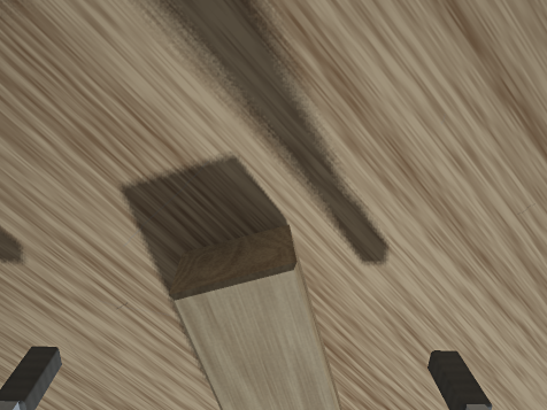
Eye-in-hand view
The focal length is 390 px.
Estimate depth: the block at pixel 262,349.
107 millimetres
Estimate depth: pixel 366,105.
106 millimetres
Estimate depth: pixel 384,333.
137 millimetres
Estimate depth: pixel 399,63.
102 millimetres
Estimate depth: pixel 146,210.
115 millimetres
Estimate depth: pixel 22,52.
96 millimetres
